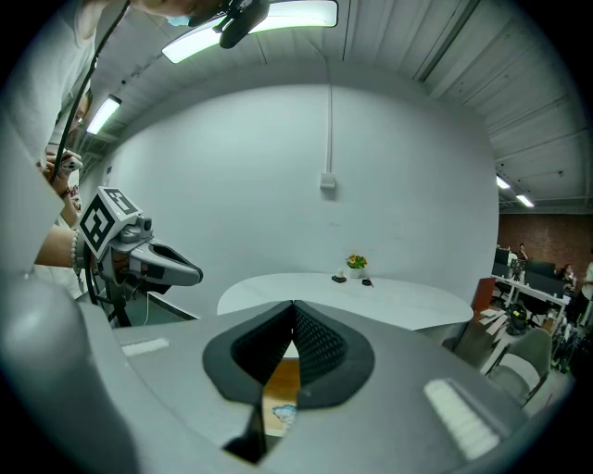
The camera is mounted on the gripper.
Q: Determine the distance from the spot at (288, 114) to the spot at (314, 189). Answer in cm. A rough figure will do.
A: 60cm
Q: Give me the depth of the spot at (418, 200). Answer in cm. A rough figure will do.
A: 75cm
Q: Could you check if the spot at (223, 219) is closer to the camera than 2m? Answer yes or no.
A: yes
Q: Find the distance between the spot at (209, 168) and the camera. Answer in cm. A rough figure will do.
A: 93cm
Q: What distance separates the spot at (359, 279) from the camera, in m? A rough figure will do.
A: 0.79m
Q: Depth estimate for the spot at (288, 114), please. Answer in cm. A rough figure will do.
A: 82cm
